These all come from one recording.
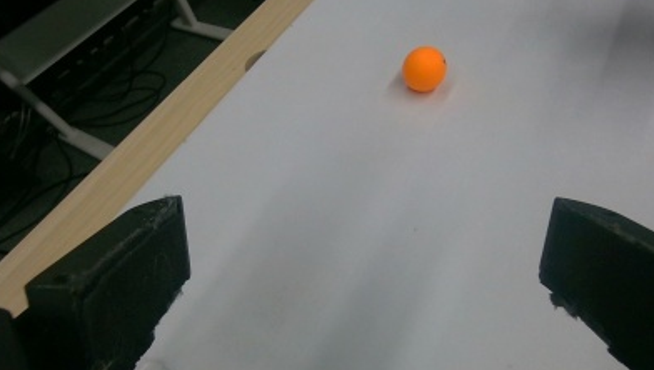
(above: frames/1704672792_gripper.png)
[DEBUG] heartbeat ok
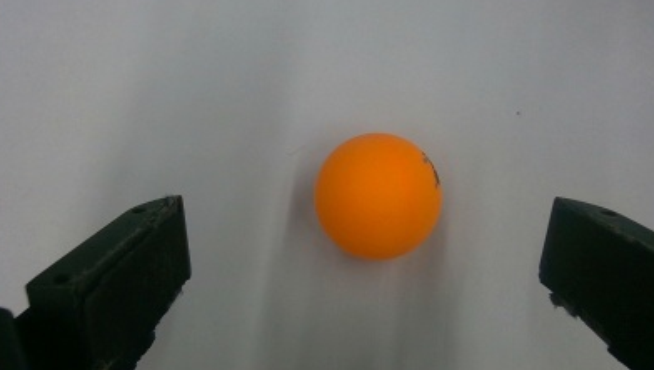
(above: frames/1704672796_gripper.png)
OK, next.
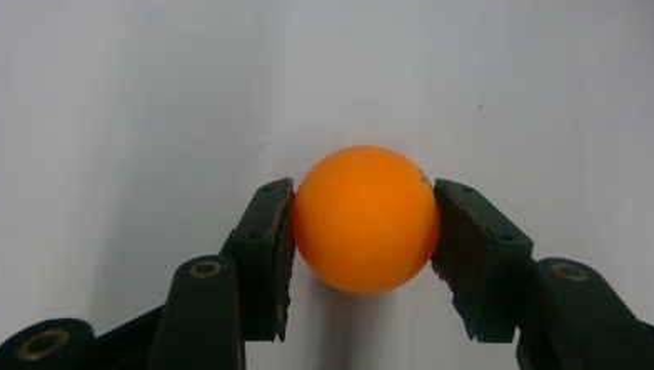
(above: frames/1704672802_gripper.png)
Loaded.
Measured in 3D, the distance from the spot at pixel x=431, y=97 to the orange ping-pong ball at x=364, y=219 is 9.2 centimetres.
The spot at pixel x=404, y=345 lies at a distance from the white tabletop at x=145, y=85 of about 15.1 centimetres.
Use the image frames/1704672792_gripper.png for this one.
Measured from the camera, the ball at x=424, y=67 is 32.4 centimetres away.
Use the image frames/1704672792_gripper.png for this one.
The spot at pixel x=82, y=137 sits 142.8 centimetres from the camera.
